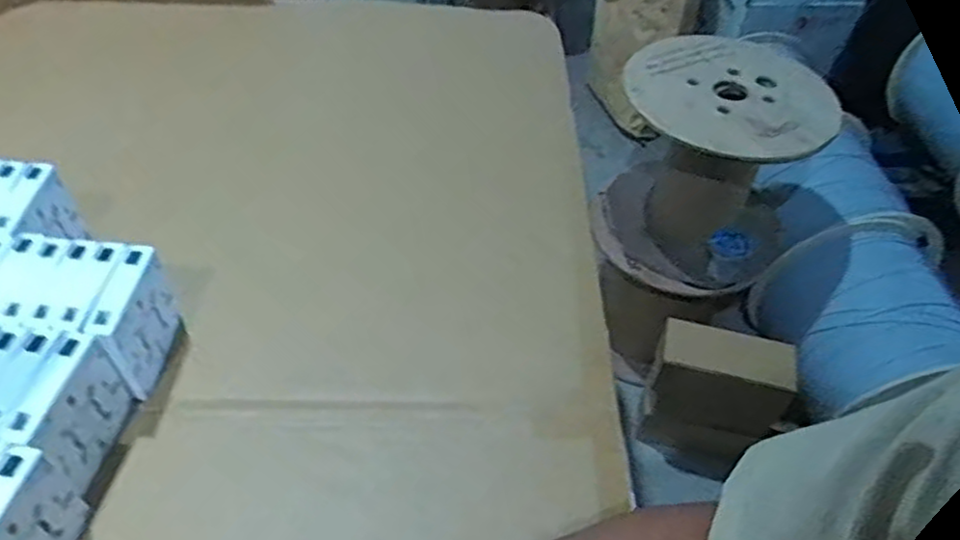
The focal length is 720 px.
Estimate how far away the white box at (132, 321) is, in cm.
55.7
